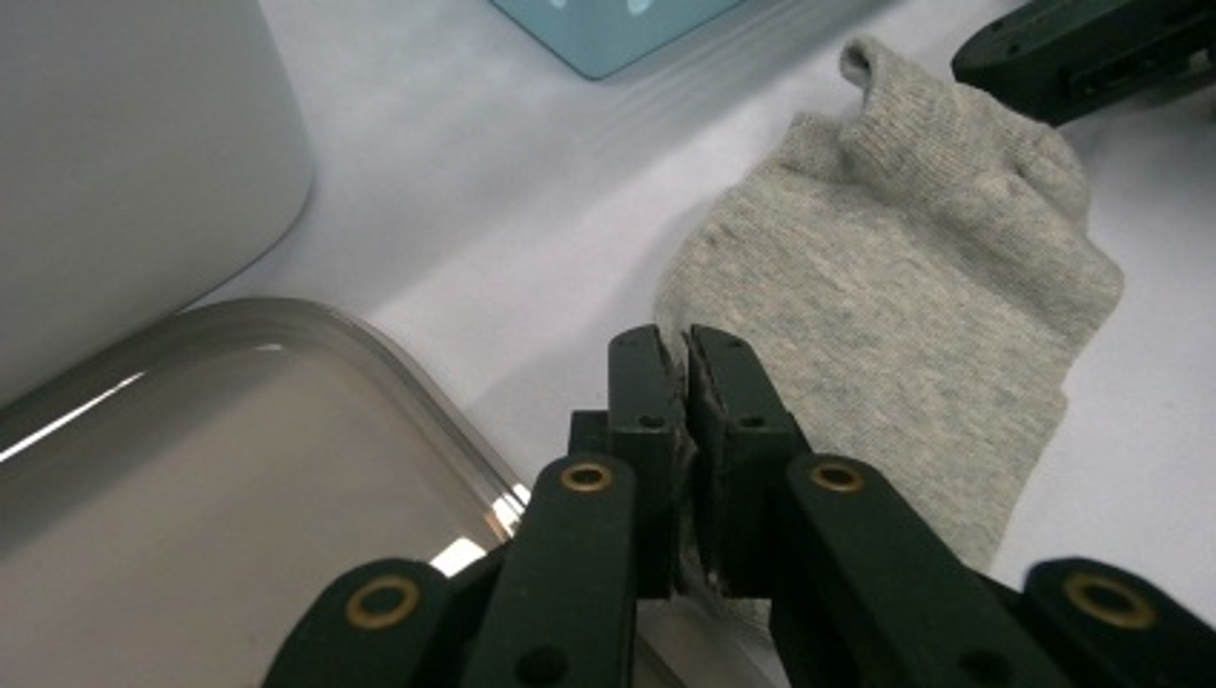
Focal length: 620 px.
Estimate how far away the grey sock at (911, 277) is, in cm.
12.1
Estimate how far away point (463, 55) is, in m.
0.16
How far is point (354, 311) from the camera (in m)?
0.13
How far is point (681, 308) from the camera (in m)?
0.11
